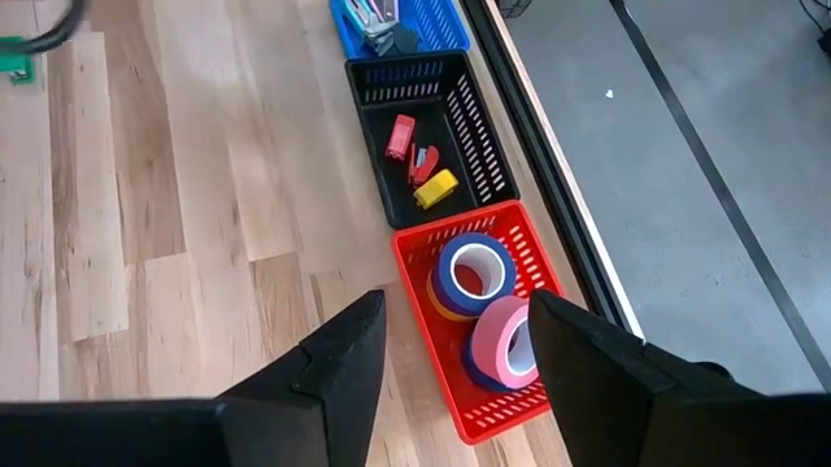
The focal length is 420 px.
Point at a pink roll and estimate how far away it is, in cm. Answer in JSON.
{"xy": [503, 361], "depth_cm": 28.4}
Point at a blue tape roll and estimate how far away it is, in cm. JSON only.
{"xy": [474, 251], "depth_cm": 32.7}
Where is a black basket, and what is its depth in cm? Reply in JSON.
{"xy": [422, 86], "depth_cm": 40.6}
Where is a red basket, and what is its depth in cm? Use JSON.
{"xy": [488, 413], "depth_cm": 30.8}
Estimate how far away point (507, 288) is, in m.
0.320
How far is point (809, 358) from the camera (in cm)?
142.5
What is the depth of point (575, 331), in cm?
8.0
